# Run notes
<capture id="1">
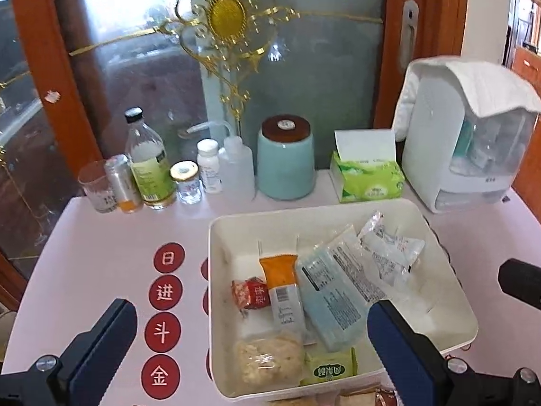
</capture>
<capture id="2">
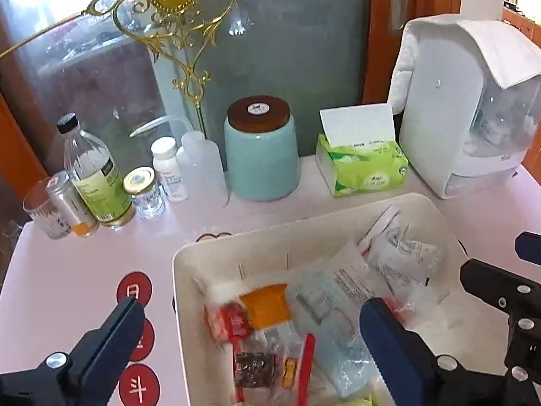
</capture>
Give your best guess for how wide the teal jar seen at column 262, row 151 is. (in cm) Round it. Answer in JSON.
{"estimate_cm": 10}

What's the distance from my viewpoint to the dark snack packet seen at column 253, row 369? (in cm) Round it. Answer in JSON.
{"estimate_cm": 27}

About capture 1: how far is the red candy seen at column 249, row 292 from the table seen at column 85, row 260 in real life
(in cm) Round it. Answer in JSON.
{"estimate_cm": 32}

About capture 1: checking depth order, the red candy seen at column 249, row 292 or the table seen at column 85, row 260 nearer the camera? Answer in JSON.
{"estimate": "red candy"}

